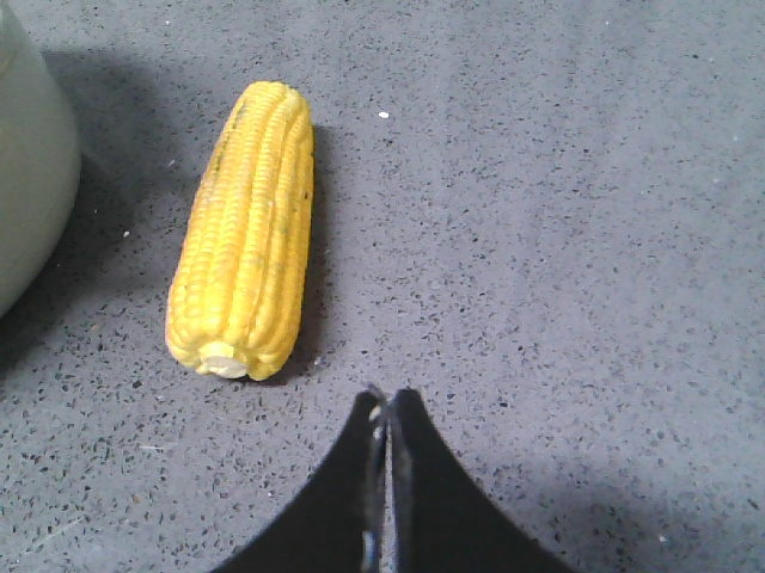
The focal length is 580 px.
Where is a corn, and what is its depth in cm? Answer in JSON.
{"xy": [234, 299], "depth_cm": 21.1}
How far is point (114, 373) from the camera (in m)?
0.25
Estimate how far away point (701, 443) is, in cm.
22.0
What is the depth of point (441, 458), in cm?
8.7
